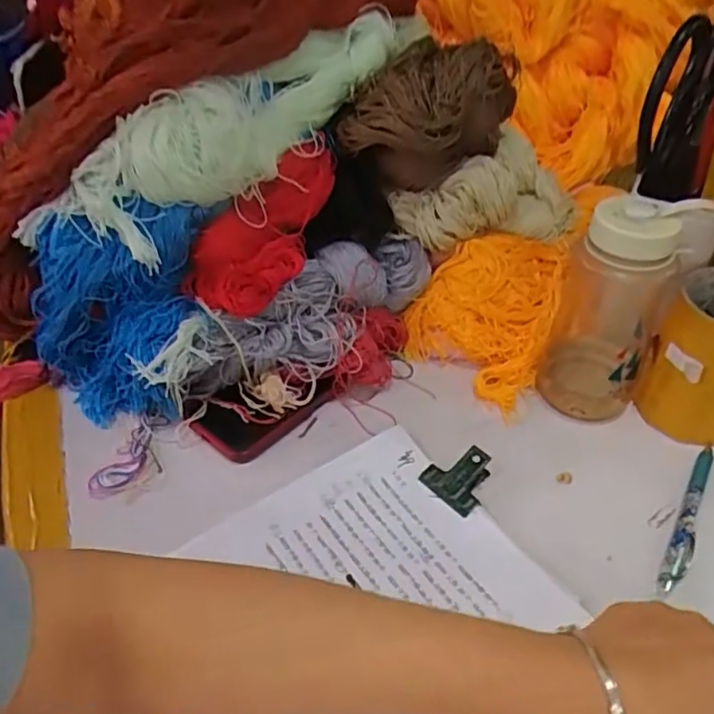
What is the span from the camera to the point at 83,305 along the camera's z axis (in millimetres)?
534

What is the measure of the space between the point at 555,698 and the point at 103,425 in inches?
15.97

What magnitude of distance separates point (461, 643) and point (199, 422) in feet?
0.976

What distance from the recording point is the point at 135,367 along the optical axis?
0.516 m

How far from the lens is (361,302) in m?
0.581

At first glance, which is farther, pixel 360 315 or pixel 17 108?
pixel 17 108

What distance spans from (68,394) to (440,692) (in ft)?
1.371

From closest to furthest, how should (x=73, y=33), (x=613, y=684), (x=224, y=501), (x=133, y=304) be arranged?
1. (x=613, y=684)
2. (x=224, y=501)
3. (x=133, y=304)
4. (x=73, y=33)

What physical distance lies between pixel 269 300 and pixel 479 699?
34.0 cm

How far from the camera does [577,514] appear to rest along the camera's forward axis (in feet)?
1.553

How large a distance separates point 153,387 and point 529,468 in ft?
1.004

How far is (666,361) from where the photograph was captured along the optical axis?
0.516 metres

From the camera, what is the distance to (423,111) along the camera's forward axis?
551mm

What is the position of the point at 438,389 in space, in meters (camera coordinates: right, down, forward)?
(0.073, 0.029, 0.570)

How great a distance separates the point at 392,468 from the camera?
19.46 inches

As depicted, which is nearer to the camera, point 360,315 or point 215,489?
point 215,489

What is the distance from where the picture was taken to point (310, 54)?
1.868 feet

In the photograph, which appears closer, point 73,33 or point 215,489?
point 215,489

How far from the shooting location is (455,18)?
739mm

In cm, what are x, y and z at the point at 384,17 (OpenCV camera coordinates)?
(2.6, -32.2, 60.7)

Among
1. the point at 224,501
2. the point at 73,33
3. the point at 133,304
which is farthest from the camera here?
the point at 73,33

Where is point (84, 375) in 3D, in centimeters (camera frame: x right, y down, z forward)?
(-23.9, 1.6, 55.9)

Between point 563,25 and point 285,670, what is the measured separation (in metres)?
0.727
